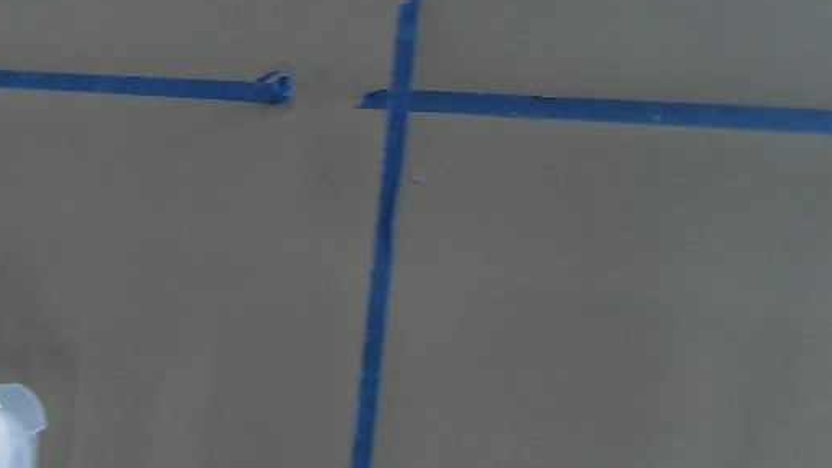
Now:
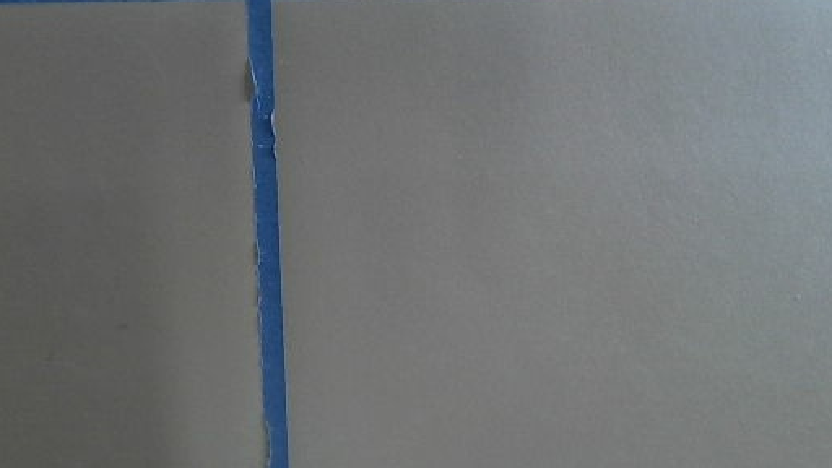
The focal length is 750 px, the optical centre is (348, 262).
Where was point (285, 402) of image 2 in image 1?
out of view
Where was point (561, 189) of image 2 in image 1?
out of view
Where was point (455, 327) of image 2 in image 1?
out of view
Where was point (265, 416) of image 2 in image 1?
out of view
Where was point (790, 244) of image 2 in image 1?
out of view
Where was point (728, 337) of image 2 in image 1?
out of view
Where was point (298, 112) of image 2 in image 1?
out of view
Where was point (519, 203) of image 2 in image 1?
out of view
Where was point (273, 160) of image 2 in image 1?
out of view
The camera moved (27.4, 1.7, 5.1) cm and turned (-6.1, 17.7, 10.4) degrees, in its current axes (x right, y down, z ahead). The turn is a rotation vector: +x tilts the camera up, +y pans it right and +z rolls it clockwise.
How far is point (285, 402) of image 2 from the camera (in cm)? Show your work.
In image 1: out of view, so can't triangulate
Depth by eye: about 32.7 cm
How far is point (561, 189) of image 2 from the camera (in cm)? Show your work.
In image 1: out of view, so can't triangulate
Depth by eye: about 32.8 cm
